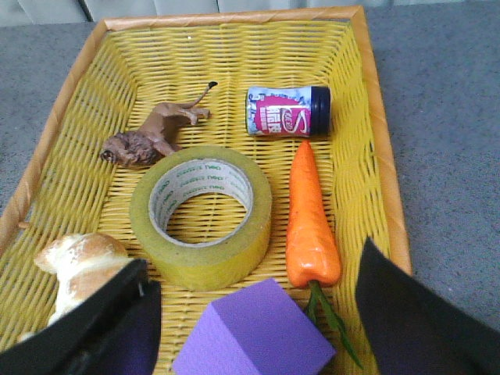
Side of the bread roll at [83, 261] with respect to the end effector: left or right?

Confirmed: left.

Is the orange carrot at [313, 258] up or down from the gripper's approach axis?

The gripper should go down.

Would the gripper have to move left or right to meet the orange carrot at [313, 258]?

Right, that's it.

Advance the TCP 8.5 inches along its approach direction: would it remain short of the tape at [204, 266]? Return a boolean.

false

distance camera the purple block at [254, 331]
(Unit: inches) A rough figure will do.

Somewhere near 8 inches.

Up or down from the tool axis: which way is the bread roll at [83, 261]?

Move down.

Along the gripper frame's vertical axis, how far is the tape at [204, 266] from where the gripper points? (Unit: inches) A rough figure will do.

Move 3 inches down.

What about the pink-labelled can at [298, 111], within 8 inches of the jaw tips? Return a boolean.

false

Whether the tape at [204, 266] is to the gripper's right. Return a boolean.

false

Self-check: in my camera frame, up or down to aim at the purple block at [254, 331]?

Down from the camera's view.

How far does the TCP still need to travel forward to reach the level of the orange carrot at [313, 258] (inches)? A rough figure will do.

That'd be 5 inches.

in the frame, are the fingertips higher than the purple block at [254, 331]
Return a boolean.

True.

